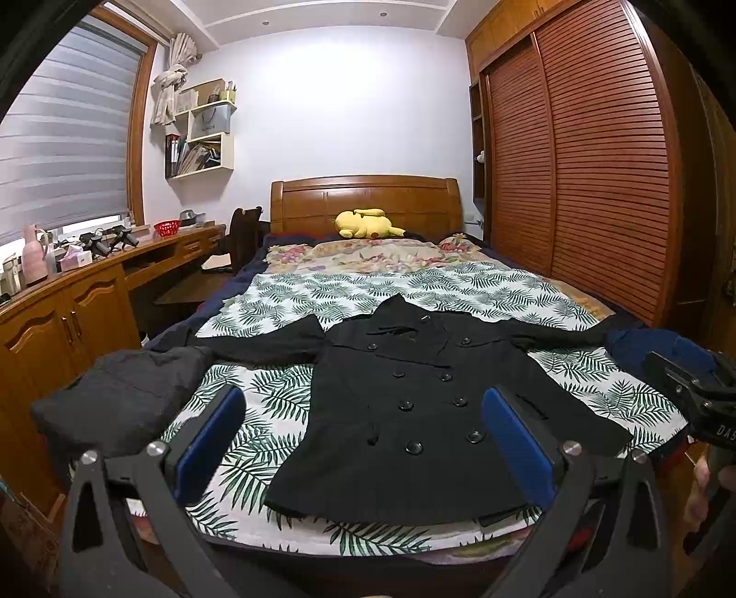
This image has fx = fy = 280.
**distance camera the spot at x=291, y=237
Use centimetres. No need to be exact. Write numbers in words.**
one hundred ninety centimetres

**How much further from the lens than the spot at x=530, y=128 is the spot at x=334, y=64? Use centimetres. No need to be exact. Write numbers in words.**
sixty centimetres

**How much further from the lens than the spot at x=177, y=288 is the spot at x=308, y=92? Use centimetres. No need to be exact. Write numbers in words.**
thirty-four centimetres

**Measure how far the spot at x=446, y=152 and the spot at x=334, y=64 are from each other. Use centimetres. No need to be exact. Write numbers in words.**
one hundred twenty-four centimetres

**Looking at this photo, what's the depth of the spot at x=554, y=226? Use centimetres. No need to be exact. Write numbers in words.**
one hundred eleven centimetres

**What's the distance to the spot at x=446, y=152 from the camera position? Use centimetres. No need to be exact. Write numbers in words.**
two hundred five centimetres

